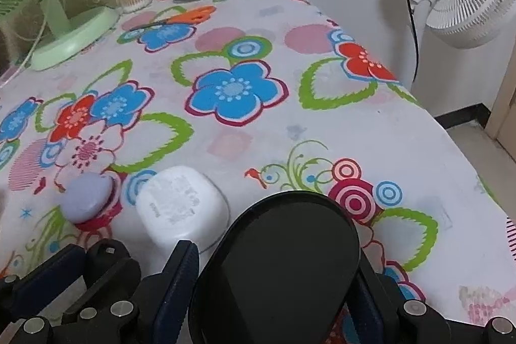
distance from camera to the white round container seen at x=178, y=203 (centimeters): 15.5
